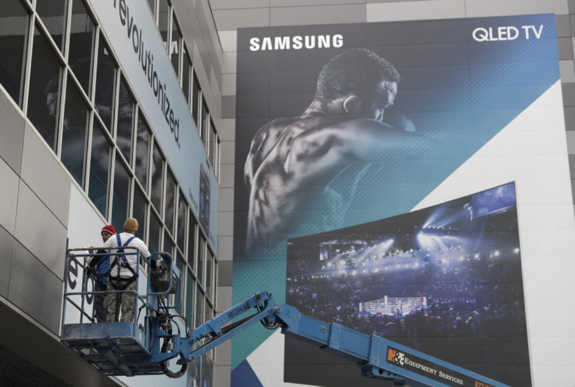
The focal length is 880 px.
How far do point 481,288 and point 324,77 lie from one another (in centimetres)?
879

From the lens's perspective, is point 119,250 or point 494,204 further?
point 494,204

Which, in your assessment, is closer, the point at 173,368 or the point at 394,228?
the point at 173,368

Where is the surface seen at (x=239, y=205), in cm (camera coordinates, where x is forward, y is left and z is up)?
(2886, 158, -39)

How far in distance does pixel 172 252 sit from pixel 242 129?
9927 mm

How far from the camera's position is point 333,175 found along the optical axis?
28656 millimetres

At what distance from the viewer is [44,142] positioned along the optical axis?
11.7 m

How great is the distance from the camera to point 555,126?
93.7ft

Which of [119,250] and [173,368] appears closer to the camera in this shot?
[119,250]

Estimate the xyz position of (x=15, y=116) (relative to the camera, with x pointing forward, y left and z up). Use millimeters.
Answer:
(10578, 3279, 929)

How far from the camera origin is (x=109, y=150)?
15.2m

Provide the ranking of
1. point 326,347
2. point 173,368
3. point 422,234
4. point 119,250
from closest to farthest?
1. point 119,250
2. point 326,347
3. point 173,368
4. point 422,234

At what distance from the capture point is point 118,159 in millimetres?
15875

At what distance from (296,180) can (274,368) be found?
241 inches

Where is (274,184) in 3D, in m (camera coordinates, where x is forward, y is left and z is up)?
(28.77, 0.44, 0.28)

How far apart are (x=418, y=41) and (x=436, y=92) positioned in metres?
1.96

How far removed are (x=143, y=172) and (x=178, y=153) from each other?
13.2 feet

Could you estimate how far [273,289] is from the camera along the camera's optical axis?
91.4ft

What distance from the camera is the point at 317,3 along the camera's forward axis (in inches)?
1211

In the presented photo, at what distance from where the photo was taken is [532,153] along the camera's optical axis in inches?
1114

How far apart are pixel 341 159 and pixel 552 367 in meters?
9.18

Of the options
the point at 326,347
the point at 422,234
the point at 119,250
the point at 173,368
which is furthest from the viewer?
the point at 422,234

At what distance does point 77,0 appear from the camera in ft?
45.4
